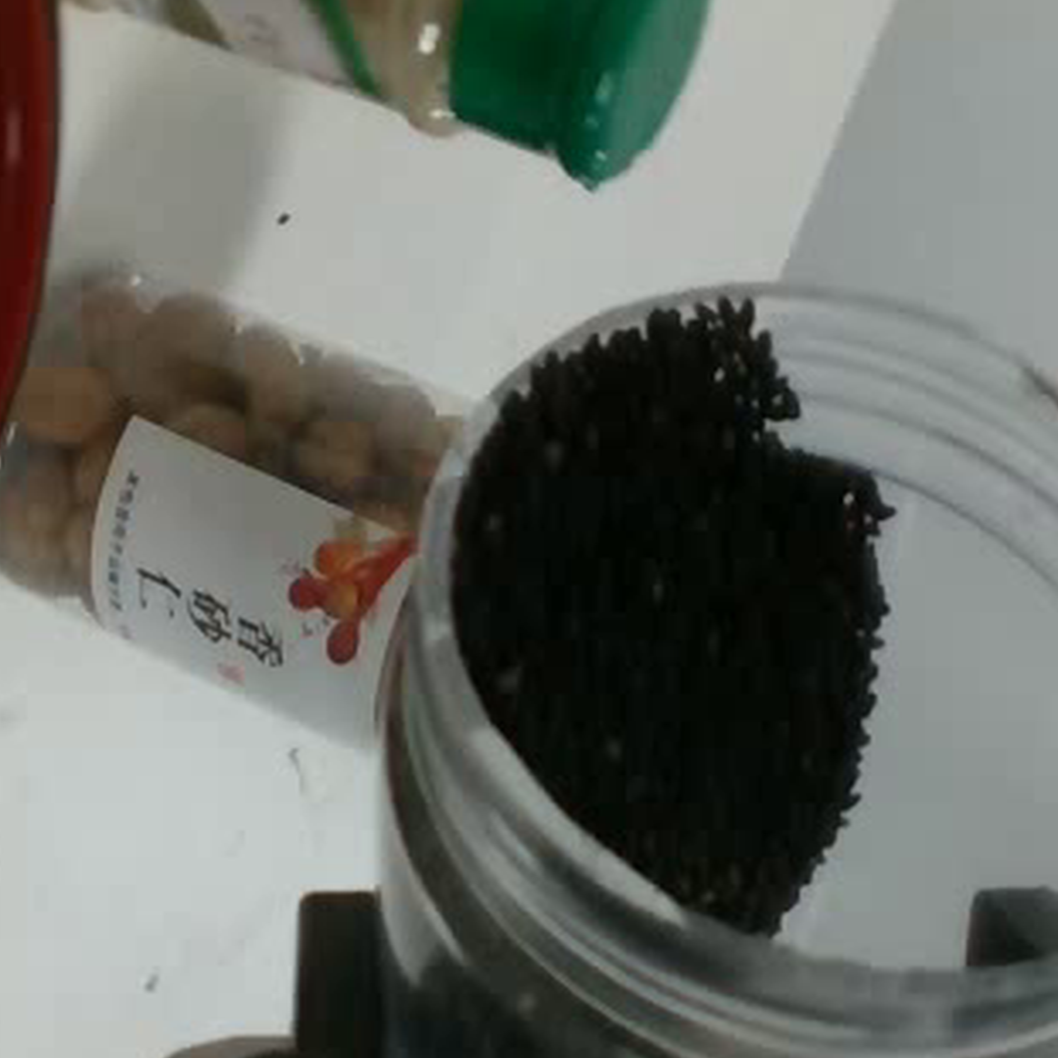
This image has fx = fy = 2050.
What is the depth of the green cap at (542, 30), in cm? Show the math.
Physical span ≈ 3.4 cm
Edge pixels: (464, 8), (684, 71)
Apparent span = √((684 - 464)² + (71 - 8)²) = 229 px
Depth = focal length · physical span / apparent span = 2050 · 3.4 / 229 = 30.4 cm
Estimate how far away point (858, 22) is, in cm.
69.7
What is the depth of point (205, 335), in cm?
35.5
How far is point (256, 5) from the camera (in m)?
0.300
